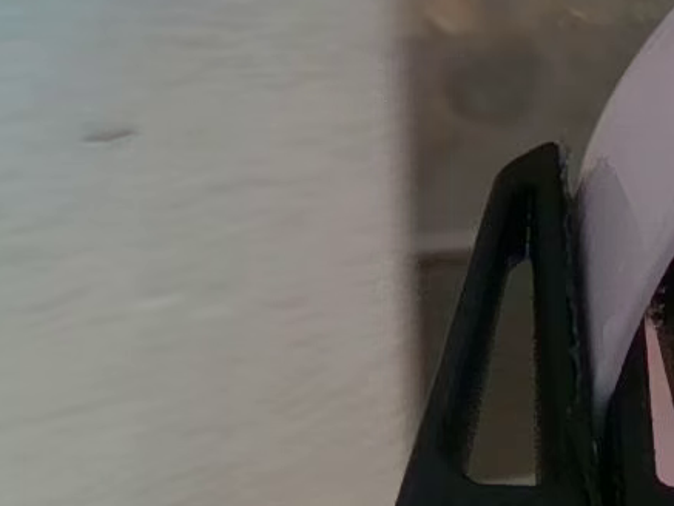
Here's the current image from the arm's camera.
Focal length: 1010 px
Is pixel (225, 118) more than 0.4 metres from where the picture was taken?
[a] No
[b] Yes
[a]
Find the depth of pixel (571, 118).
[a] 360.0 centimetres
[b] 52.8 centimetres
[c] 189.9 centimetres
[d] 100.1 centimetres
[b]
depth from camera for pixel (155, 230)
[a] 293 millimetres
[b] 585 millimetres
[a]
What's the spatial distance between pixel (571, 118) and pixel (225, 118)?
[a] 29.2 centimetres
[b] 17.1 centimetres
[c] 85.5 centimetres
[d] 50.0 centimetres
[a]
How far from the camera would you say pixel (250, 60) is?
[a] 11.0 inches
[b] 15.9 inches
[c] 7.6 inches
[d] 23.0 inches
[a]
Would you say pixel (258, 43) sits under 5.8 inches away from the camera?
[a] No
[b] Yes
[a]
